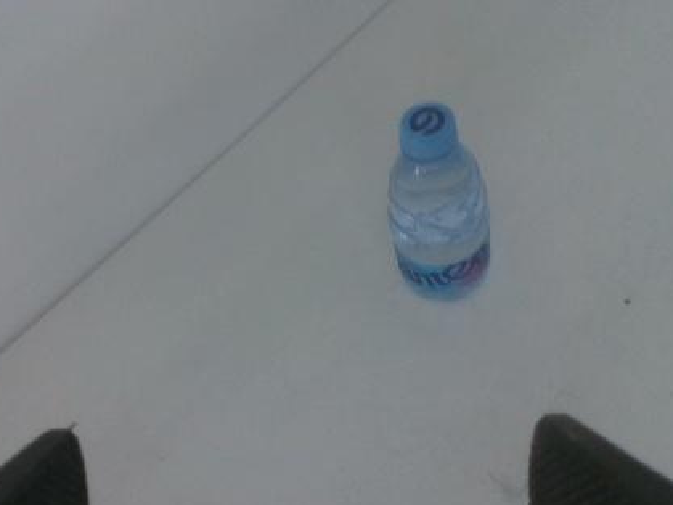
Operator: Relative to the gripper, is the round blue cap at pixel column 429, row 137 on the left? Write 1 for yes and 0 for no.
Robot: 0
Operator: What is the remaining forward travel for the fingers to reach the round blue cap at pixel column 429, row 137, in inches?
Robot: 11.9 inches.
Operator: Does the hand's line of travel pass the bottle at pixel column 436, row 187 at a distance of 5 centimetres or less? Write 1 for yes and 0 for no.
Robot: 0
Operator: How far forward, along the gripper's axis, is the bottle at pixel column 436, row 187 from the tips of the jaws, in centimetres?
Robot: 31.1 centimetres.
